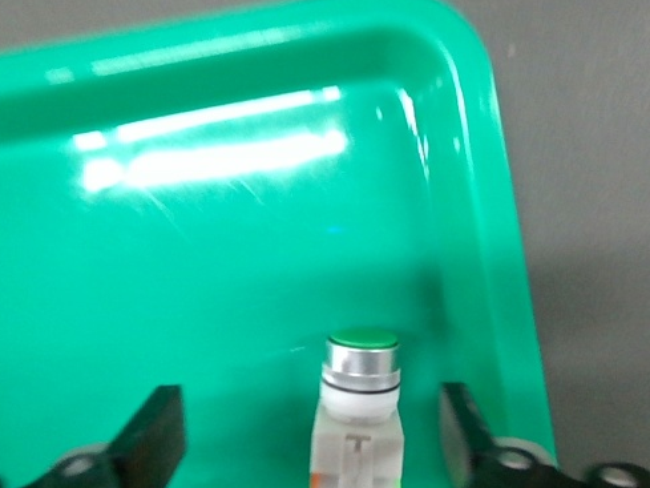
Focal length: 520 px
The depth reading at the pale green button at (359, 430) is 17.4 cm.
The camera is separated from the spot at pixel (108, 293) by 20.8 cm.
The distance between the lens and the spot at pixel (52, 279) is 20.9 cm.
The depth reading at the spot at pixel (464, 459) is 12.1 cm.
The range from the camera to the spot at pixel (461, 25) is 16.6 cm.
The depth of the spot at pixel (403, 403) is 20.5 cm.
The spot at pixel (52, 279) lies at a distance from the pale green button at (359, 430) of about 13.4 cm.
